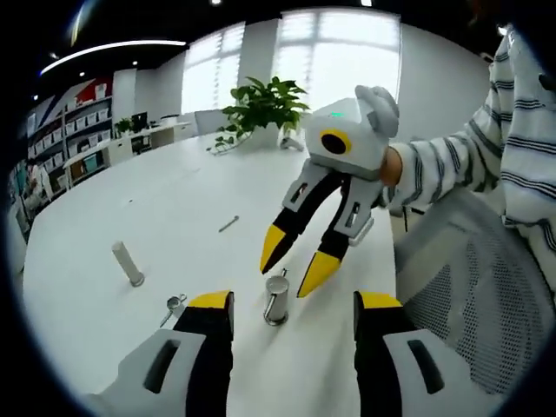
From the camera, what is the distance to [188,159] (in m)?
0.633

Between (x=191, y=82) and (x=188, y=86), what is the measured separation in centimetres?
14.6

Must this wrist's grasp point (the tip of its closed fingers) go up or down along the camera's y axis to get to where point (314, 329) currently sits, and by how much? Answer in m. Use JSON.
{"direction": "down", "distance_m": 0.068}

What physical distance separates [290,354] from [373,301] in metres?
0.117

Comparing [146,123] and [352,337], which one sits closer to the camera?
[352,337]

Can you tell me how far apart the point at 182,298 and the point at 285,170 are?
1.657ft

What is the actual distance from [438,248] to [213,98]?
3817mm

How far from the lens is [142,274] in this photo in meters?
0.187

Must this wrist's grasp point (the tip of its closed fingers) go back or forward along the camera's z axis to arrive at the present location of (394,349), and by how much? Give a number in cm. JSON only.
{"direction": "back", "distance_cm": 6.9}

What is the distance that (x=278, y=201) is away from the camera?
404 millimetres

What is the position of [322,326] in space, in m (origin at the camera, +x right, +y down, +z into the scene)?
(0.035, 0.125, 0.175)

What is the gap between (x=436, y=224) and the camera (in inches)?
9.45

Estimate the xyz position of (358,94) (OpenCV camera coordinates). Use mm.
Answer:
(62, -109, 136)

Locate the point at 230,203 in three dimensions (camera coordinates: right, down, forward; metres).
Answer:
(-0.127, -0.020, 0.375)

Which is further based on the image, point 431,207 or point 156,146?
point 156,146

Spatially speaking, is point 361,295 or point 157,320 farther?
point 157,320

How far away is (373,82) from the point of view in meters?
1.743

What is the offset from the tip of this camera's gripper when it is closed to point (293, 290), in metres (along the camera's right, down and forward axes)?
(-0.001, 0.037, 0.099)

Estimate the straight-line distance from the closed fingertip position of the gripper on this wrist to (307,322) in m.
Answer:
0.089

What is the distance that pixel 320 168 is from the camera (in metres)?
0.190

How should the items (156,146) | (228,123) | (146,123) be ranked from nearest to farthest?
(228,123) < (146,123) < (156,146)

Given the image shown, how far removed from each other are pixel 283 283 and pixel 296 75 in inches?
108.21

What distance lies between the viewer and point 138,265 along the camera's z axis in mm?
199

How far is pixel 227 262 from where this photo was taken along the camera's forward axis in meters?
0.240

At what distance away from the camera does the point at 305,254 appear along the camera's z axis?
0.272 m

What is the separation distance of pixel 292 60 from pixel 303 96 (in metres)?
0.622

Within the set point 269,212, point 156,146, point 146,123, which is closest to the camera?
point 269,212
